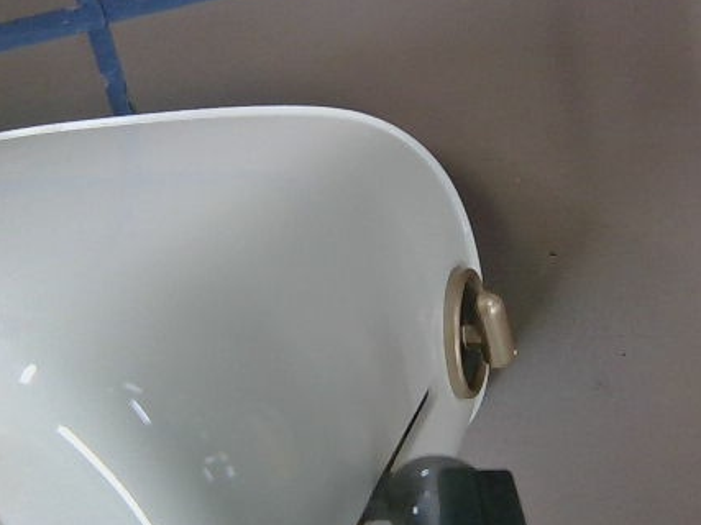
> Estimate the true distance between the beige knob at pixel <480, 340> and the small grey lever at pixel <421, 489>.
6.8 cm
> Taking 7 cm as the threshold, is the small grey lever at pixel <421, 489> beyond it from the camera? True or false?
true
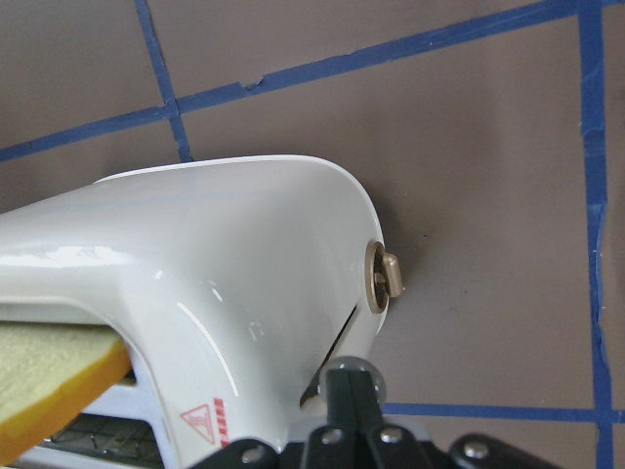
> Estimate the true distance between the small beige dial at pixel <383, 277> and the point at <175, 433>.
12.9 cm
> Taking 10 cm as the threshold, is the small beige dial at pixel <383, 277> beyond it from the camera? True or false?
true
